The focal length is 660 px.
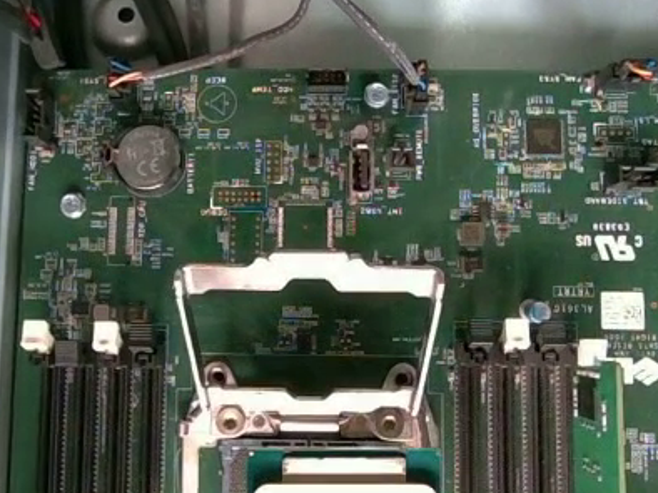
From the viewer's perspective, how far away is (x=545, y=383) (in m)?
0.195

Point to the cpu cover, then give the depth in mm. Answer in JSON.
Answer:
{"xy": [313, 273], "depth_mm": 150}

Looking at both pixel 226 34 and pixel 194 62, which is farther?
pixel 226 34

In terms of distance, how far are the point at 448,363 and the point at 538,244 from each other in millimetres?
46

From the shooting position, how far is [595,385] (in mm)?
181

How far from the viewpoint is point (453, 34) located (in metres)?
0.228

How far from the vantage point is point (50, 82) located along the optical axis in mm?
208

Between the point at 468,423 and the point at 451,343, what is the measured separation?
0.94 inches

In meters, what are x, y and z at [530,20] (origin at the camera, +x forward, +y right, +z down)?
(0.229, 0.069, -0.077)

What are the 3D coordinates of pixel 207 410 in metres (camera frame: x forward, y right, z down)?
(0.188, -0.035, 0.047)

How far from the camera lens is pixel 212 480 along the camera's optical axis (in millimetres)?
194

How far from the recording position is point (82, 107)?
20.8cm

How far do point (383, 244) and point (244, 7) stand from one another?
0.098 meters

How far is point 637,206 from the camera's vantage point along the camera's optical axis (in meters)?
0.207

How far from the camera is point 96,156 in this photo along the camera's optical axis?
206mm

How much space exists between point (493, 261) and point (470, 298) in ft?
0.044

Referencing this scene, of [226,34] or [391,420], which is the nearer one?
[391,420]
